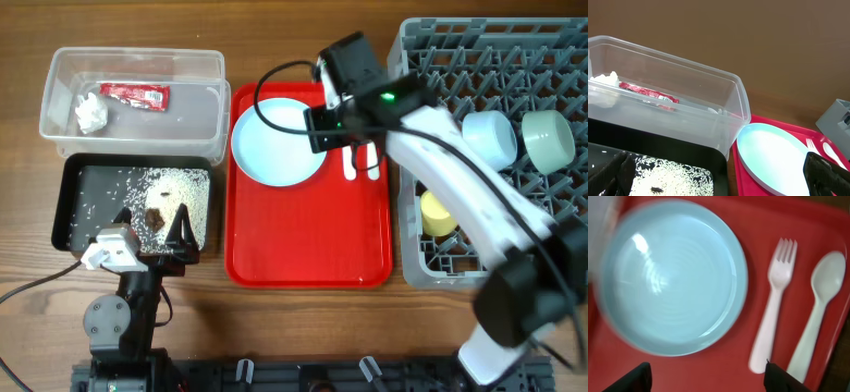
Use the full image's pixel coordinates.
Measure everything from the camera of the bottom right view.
> Measure the width of the plate located at 674,278 from the image. No need to be exact.
Probably around 0.19m.
> Not the pixel distance, the real one: how far is the red tray located at 698,378 from the plate located at 674,278? No need to be exact.
The distance is about 0.13m.
> Depth reading at the red tray located at 698,378? No need to be exact.
The depth is 0.25m.
